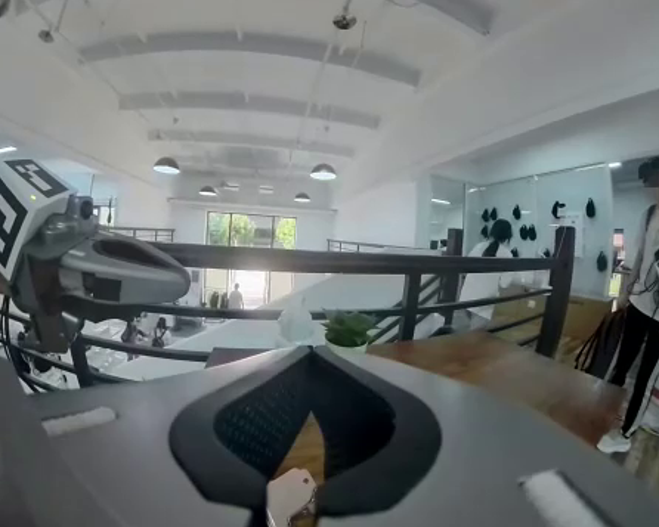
Distance of the spot at column 463, row 204 from the lens?
roughly 4.07 m
Distance of the spot at column 313, row 136 from the lens?
roughly 4.69 m
Distance of the spot at column 182, row 80 from the lens?
roughly 2.69 m
Distance of the spot at column 265, row 267 from the lens?
roughly 0.73 m
Distance of the spot at column 135, row 115 from the lens?
roughly 3.34 m
Distance of the spot at column 291, row 238 from the lens?
roughly 6.13 m
